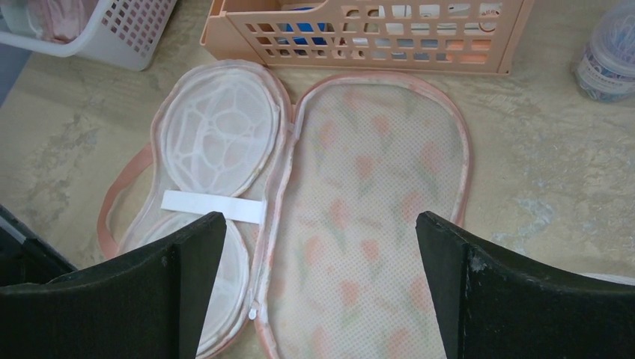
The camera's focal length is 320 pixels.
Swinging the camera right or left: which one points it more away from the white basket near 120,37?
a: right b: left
a
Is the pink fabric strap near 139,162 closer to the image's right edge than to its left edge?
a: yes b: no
b
